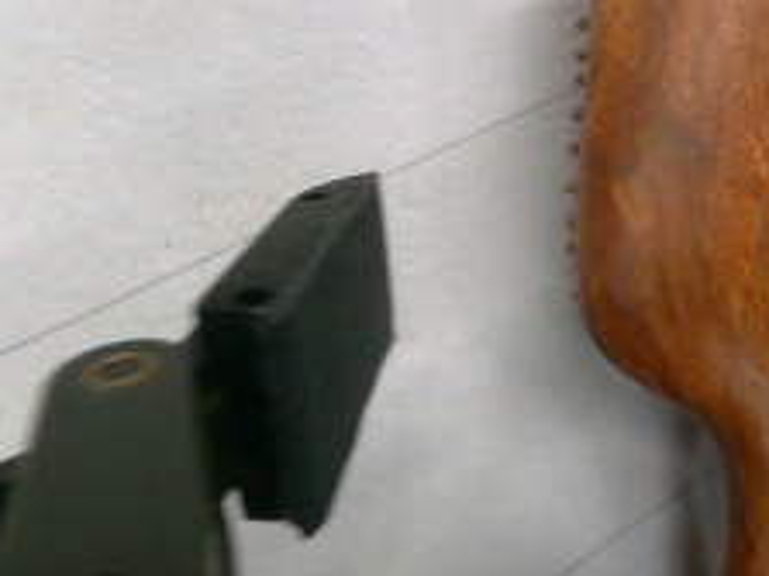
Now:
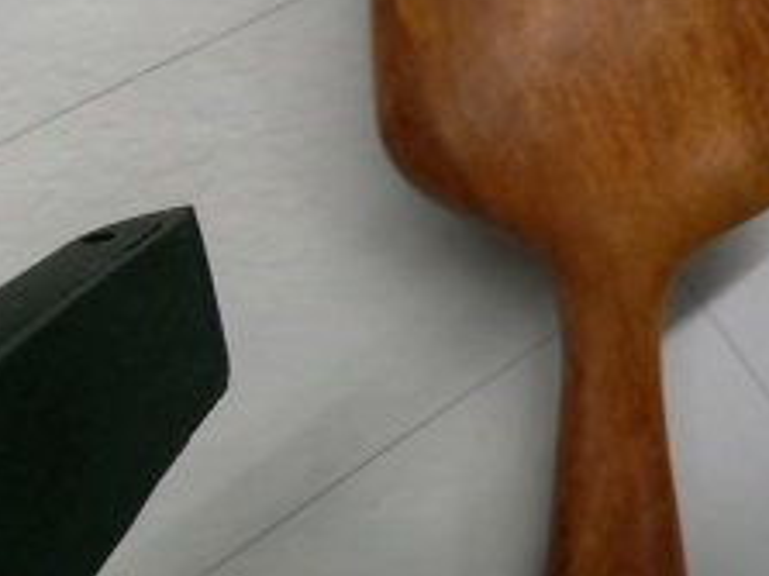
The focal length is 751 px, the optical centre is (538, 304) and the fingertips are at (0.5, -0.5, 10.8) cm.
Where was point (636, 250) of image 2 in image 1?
out of view
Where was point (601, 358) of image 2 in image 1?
out of view
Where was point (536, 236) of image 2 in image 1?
[723, 421]
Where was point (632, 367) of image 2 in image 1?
out of view
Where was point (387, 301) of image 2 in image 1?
[549, 442]
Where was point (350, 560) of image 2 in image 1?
out of view
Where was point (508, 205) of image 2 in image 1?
[703, 392]
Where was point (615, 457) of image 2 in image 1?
out of view
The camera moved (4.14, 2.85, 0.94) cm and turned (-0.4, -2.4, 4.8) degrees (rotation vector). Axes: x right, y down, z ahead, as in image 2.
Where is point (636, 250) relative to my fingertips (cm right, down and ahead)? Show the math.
Same point in image 1: out of view, so can't triangulate
Depth ≈ 12.1 cm
Right of the camera = (x - centre x) × depth / focal length = (636 - 538) × 12.1 / 751 = 1.6 cm
Down from the camera = (y - centre y) × depth / focal length = (250 - 304) × 12.1 / 751 = -0.9 cm
From the fingertips = (right, down, depth) - fingertips = (1.6, -0.9, 12.1) - (0.5, -0.5, 10.8) = (1.1, -0.4, 1.3) cm
Between the fingers? maybe
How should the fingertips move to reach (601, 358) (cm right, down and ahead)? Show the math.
Same point in image 1: out of view, so can't triangulate
Depth ≈ 10.3 cm
Right of the camera = (x - centre x) × depth / focal length = (601 - 538) × 10.3 / 751 = 0.9 cm
Down from the camera = (y - centre y) × depth / focal length = (358 - 304) × 10.3 / 751 = 0.7 cm
From the fingertips = (right, down, depth) - fingertips = (0.9, 0.7, 10.3) - (0.5, -0.5, 10.8) = (0.4, 1.2, -0.5) cm
Between the fingers? maybe
